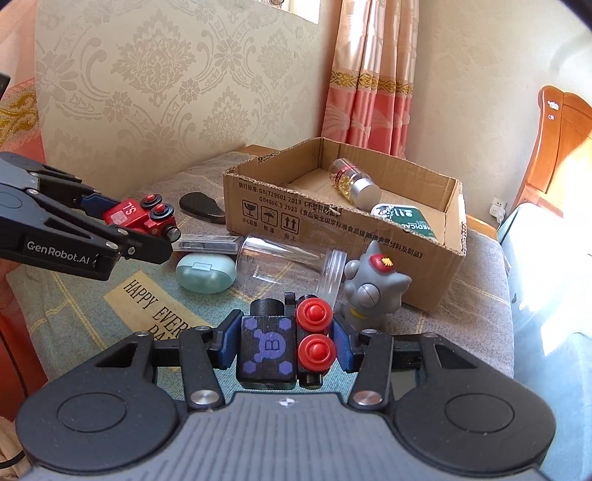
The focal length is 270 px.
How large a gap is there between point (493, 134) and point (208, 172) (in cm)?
138.8

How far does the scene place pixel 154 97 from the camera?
1.176 feet

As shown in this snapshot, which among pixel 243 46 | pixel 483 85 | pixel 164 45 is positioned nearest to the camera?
pixel 164 45

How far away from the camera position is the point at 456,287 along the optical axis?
0.936 ft

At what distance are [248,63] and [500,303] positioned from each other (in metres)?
0.642

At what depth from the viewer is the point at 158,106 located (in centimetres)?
37.6

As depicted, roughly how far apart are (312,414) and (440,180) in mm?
444

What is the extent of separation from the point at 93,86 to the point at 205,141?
275mm

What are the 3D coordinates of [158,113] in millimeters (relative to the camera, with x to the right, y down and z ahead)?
(-213, -234, 382)

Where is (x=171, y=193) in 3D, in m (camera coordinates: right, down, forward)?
(-0.173, -0.091, 0.384)

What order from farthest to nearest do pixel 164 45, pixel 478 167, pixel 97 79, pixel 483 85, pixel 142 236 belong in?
pixel 478 167
pixel 483 85
pixel 164 45
pixel 97 79
pixel 142 236

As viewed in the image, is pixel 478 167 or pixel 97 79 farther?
pixel 478 167

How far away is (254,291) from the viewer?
0.861ft

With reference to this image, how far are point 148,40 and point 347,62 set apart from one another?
0.681 m

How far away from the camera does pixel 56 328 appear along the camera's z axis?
192mm

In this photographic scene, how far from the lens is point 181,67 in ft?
1.213

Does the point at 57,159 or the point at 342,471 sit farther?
the point at 57,159

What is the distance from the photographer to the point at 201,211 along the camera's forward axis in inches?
13.79

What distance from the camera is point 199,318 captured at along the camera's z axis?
0.764ft

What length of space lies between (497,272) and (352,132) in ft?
2.414

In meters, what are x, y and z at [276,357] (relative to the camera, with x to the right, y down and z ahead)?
(-0.004, 0.045, 0.115)

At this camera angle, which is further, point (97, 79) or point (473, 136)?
point (473, 136)

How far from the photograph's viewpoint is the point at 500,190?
1.123 metres
